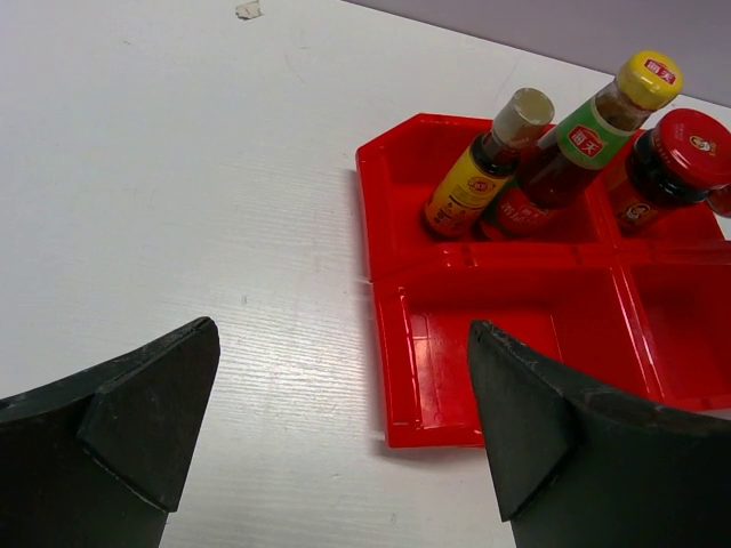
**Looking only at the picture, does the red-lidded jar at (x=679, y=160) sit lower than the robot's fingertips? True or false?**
False

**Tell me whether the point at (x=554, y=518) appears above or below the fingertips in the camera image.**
Below

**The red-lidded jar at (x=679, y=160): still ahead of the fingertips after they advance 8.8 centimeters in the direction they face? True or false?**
True

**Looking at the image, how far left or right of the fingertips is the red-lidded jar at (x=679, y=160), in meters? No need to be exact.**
0.22 meters right

